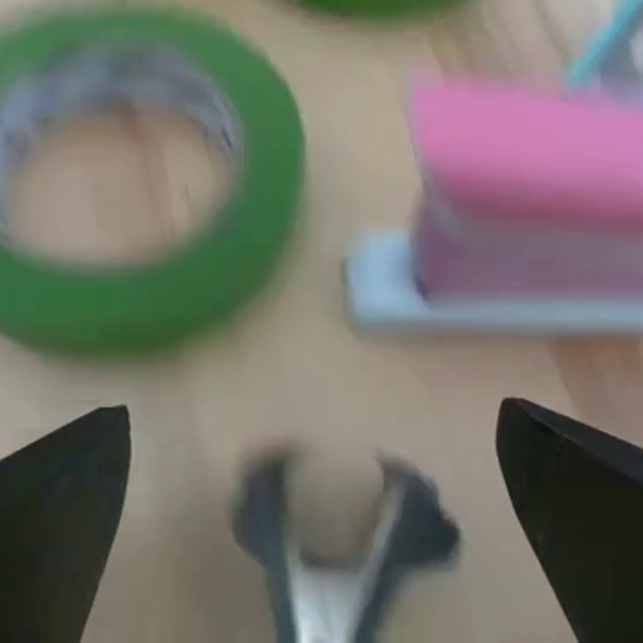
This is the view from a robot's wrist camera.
In the approach direction, what's the distance between the fingertips and the pink stapler?
=> 1.9 centimeters
how much sideways and how much vertical for the gripper to target the pink stapler
=> right by 6.0 centimeters / up by 3.5 centimeters
